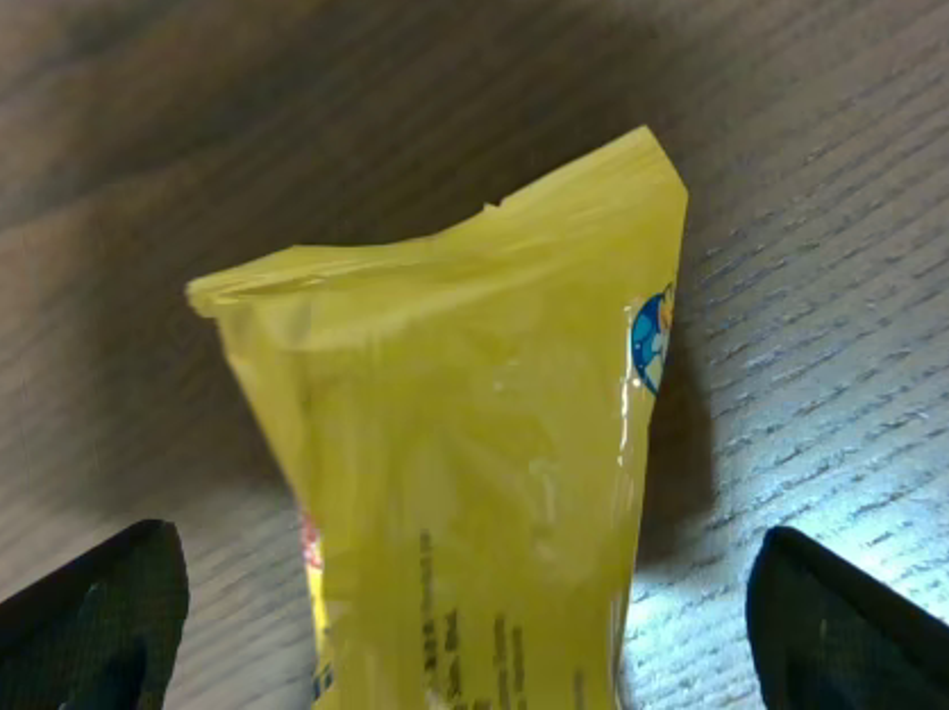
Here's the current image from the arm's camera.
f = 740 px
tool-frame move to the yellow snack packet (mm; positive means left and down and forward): (1, -28, 6)
